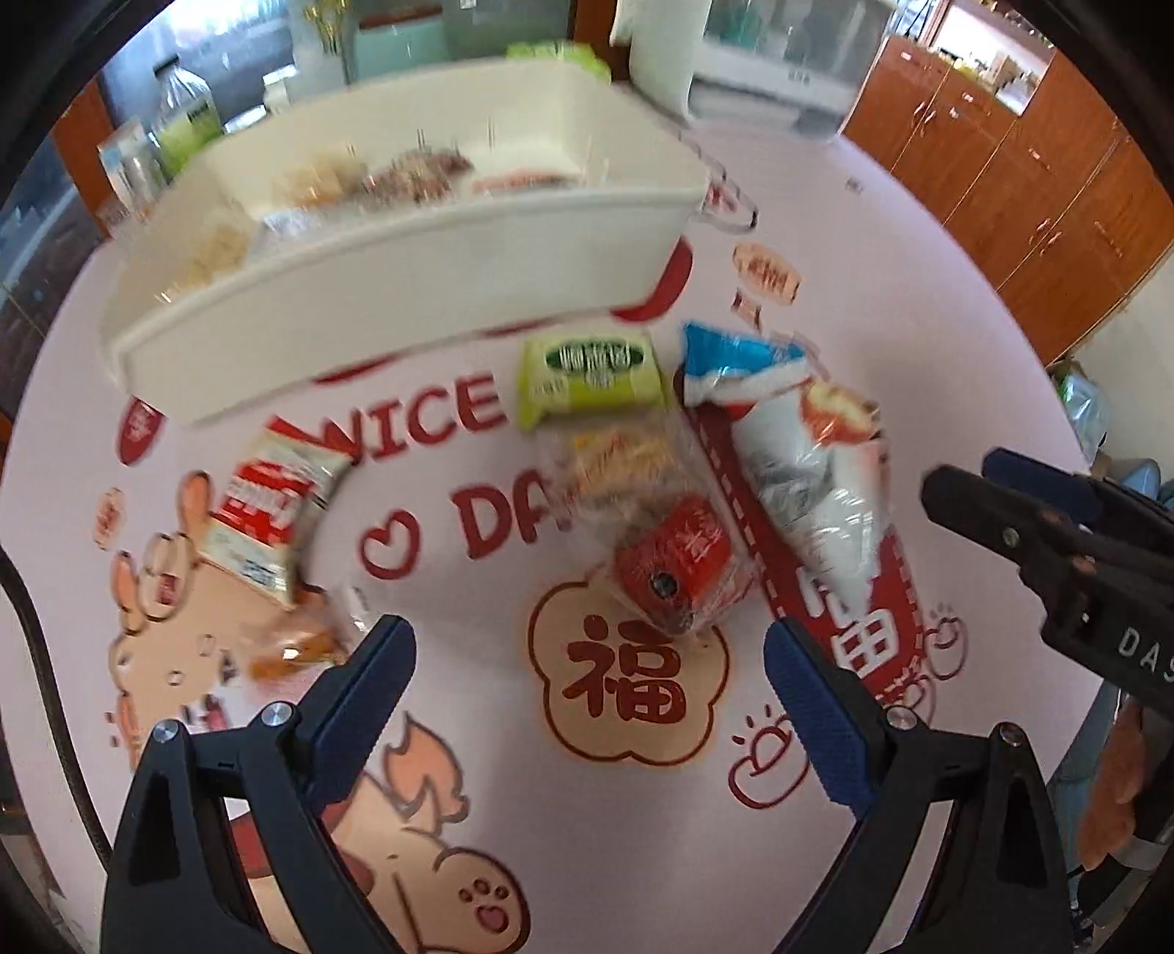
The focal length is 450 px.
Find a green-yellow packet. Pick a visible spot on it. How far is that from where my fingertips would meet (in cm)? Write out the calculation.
Where the fingertips would meet: at (583, 615), depth ≈ 13.1 cm
Green-yellow packet: at (572, 372), depth ≈ 19.6 cm
Forward = object depth - fingertip depth = 19.6 - 13.1 = 6.5 cm
Right of the fingertips ≈ -0.5 cm
Down from the fingertips ≈ -9.0 cm
Distance = √(forward² + right² + down²) = √(6.5² + (-0.5)² + (-9.0)²) = 11.1 cm
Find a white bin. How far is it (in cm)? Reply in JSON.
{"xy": [413, 276], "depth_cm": 16.1}
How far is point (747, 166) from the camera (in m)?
0.329
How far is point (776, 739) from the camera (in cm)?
16.4
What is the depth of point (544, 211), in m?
0.150
